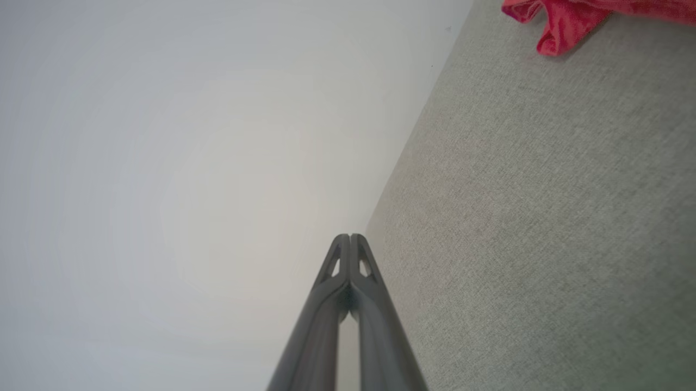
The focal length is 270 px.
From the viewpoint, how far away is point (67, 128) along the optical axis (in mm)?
433

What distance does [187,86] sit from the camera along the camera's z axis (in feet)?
1.438

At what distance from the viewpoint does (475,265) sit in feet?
0.621

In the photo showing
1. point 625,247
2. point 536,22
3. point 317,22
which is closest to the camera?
point 625,247

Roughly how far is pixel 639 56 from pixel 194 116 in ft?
1.747

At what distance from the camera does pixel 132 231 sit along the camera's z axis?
0.539 m

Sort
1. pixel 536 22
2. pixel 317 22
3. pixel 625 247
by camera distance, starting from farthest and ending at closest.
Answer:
pixel 317 22
pixel 536 22
pixel 625 247

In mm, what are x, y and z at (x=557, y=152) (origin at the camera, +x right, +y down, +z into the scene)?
(122, -25, 151)

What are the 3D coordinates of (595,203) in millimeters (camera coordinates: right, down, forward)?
(122, 4, 127)

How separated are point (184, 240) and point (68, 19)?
0.413m

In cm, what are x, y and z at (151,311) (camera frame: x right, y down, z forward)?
(-46.8, 28.1, 63.7)

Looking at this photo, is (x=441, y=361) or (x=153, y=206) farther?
(x=153, y=206)

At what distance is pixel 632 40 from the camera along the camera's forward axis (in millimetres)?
124

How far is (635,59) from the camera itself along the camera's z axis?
120 millimetres

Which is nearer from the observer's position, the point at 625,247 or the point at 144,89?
the point at 625,247

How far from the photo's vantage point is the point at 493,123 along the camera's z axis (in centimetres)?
20.6

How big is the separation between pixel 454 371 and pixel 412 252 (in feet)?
0.355

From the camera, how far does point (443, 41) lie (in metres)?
0.492

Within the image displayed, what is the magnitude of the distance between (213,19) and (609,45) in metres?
0.472

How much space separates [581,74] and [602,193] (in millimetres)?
72

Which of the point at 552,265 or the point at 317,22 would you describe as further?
the point at 317,22

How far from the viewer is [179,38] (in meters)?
0.406

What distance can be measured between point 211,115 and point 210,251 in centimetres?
29.8
